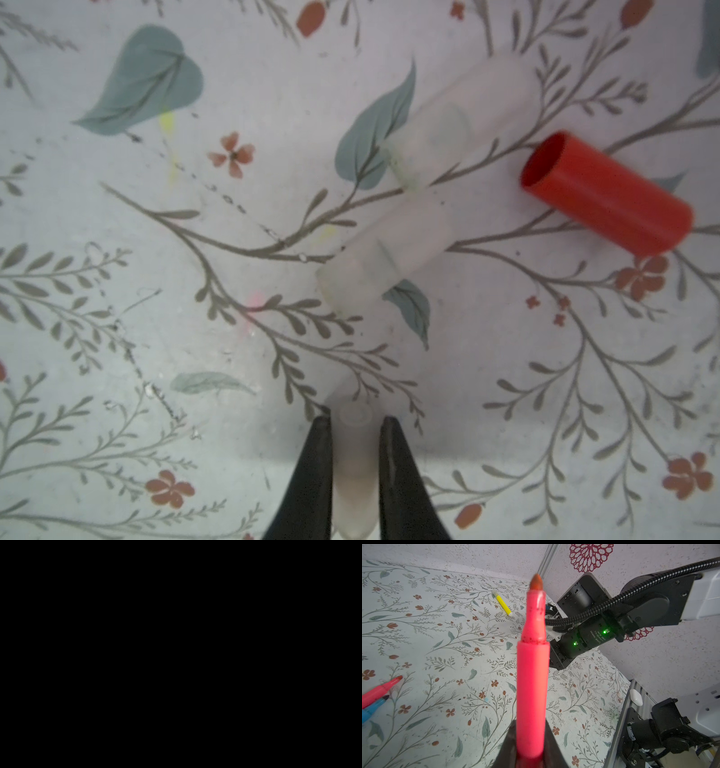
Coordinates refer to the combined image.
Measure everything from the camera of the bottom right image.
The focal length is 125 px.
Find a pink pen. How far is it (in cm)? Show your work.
Pixel: (532, 679)
Opposite edges: (516, 670), (548, 671)
Span in pixels = √((548 - 516)² + (671 - 670)²) = 32 px
Actual span ≈ 1.5 cm
Distance = focal length · actual span / span in pixels = 125 · 1.5 / 32 = 5.9 cm
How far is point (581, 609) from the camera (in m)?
0.219
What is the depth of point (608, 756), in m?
0.303
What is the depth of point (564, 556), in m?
0.677
